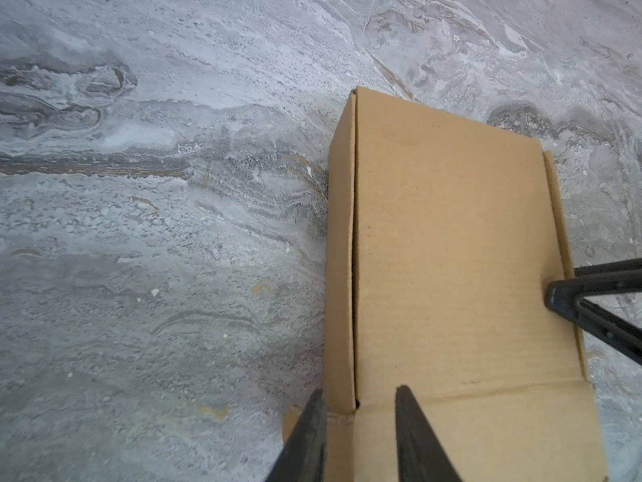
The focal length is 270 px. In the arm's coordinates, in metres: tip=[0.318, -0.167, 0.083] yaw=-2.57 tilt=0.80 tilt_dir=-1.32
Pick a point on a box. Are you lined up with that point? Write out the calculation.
Box: at (454, 271)
Where the gripper would land if it went straight down: (338, 390)
Offset right in the picture ≈ 0.062 m
Offset up in the picture ≈ 0.052 m
Picture right, in the arm's axes = (cos(yaw), sin(yaw)) = (cos(-2.57), sin(-2.57)) = (-0.841, -0.541)
Picture up, in the arm's axes = (-sin(yaw), cos(yaw)) = (0.541, -0.841)
Move = offset right * picture right + offset up * picture up = 0.062 * (-0.841, -0.541) + 0.052 * (0.541, -0.841) = (-0.024, -0.077) m
New position = tip + move = (0.318, -0.167) + (-0.024, -0.077) = (0.294, -0.244) m
Length of the move = sqrt((-0.024)^2 + (-0.077)^2) = 0.081 m
Lined up (within 0.02 m)? 0.081 >= 0.02, so no
